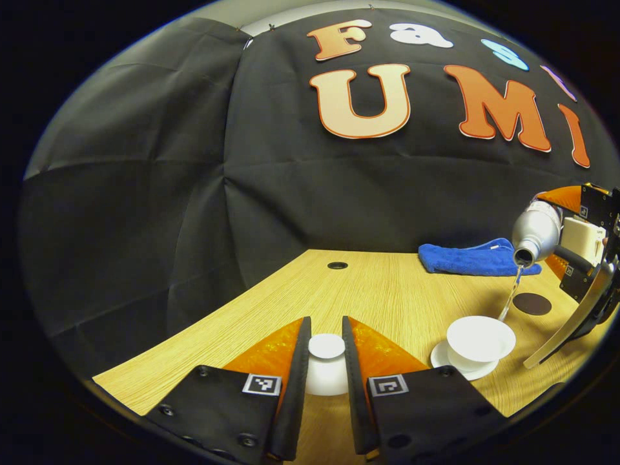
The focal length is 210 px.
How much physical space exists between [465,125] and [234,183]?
77.6cm

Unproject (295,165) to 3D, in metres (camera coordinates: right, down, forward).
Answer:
(-0.049, -0.244, 0.634)

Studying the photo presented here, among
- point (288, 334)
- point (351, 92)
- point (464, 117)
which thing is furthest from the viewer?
point (351, 92)

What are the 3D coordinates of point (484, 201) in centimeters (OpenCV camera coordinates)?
(51.6, -10.8, 44.6)

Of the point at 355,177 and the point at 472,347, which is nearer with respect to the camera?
the point at 472,347

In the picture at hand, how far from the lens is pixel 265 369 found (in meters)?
0.077

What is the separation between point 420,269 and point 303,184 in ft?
1.497

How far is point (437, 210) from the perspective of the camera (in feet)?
1.731

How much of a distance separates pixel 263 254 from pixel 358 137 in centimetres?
56.2

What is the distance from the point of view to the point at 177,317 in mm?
452

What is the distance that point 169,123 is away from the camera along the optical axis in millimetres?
396

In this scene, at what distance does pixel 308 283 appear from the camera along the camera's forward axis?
452 millimetres

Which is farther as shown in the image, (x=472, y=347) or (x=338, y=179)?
(x=338, y=179)

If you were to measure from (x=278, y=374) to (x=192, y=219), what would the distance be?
0.579 metres

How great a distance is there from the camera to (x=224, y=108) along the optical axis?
56.9 cm

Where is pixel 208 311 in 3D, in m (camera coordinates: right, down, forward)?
(-0.334, 0.287, 0.567)

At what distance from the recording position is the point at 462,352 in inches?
4.79

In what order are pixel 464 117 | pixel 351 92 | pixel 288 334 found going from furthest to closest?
pixel 351 92 → pixel 464 117 → pixel 288 334

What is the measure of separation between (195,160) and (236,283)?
0.513 m

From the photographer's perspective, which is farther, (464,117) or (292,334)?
(464,117)

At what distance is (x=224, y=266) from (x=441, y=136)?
0.834 m

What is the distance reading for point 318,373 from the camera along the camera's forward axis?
0.084 meters

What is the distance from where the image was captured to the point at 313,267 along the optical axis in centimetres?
56.2
